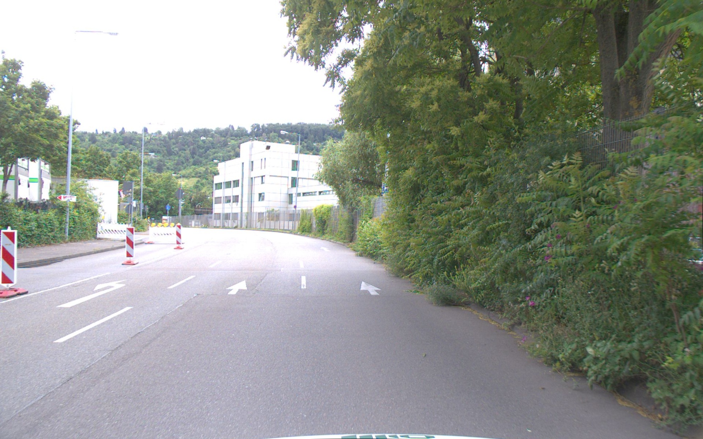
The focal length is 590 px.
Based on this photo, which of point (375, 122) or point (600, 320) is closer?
point (600, 320)

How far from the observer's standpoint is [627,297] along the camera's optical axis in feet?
17.5

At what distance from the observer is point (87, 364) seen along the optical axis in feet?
21.0

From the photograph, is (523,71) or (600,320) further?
(523,71)

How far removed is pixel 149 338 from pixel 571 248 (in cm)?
548

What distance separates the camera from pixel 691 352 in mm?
4215

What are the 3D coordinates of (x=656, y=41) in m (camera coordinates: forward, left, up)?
(4.31, -2.18, 1.21)

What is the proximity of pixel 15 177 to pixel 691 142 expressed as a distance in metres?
33.7

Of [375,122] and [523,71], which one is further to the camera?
[375,122]

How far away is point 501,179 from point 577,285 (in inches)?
116

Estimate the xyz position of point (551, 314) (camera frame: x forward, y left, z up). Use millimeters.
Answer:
(7003, -2302, -1107)

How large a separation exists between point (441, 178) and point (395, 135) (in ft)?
16.3

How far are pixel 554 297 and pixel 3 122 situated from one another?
86.9ft

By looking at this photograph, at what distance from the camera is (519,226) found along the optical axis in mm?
8192

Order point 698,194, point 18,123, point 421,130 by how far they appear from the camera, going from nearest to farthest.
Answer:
1. point 698,194
2. point 421,130
3. point 18,123

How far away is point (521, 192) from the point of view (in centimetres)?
802

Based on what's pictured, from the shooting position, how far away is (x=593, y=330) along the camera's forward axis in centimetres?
581

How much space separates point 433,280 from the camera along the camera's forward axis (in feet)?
45.4

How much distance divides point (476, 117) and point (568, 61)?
11.5 feet

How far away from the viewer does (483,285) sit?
9.49 m

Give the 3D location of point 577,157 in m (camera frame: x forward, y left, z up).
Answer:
(7.31, -2.72, 0.69)

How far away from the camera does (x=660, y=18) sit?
4516mm

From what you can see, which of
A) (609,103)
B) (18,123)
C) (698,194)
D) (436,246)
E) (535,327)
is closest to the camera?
(698,194)
